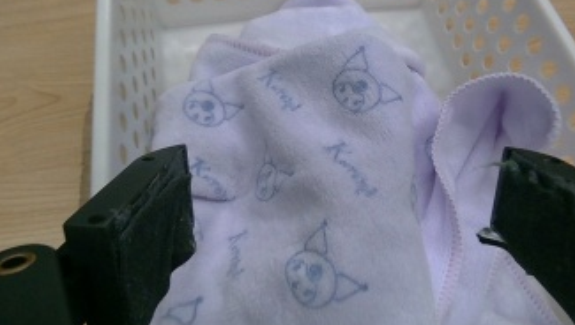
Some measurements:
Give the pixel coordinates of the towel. x=331, y=241
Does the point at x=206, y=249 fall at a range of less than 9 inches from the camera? Yes.
